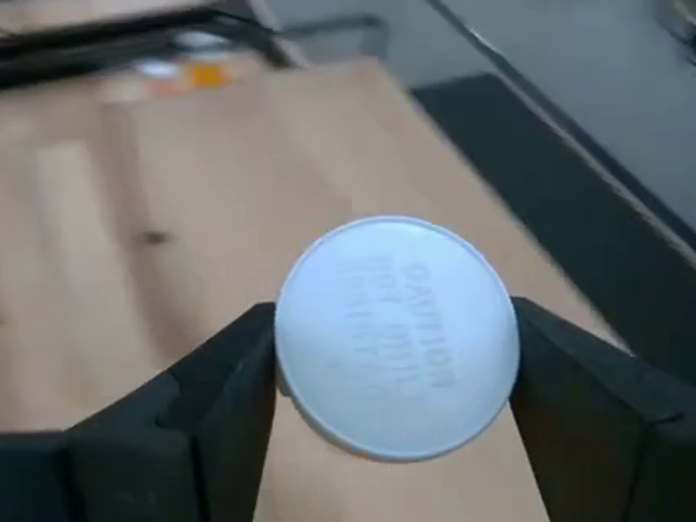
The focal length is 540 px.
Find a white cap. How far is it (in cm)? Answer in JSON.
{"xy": [397, 339], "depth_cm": 9.2}
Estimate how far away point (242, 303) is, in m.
0.28
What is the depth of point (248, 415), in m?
0.09
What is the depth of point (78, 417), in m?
0.37
